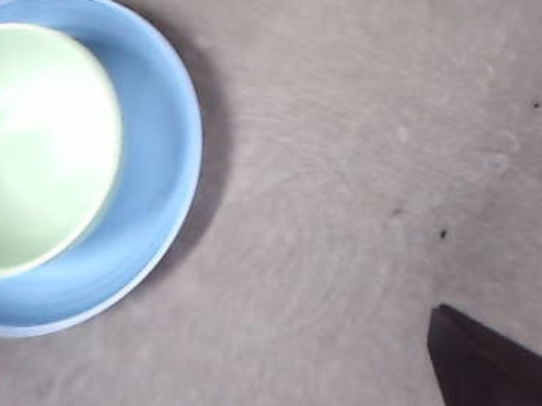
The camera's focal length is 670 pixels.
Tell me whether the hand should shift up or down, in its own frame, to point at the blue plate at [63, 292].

Down.

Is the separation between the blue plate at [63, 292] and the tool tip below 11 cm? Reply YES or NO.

NO.

